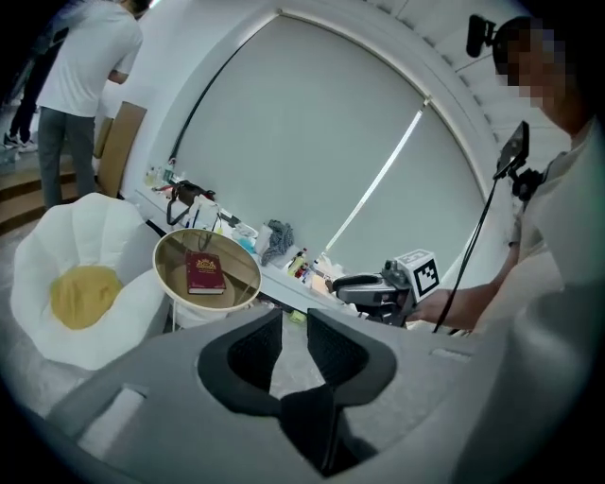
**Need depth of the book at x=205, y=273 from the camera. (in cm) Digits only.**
55.6

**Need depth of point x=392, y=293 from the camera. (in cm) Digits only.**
21.1

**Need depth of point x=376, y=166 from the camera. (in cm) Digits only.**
107.1

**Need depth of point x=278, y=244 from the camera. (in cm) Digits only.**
107.9

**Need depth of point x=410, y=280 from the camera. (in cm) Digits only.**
19.7

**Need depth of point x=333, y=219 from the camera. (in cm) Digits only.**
120.8

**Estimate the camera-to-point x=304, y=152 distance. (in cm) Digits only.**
103.7

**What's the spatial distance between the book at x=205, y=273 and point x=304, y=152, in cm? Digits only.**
107.5

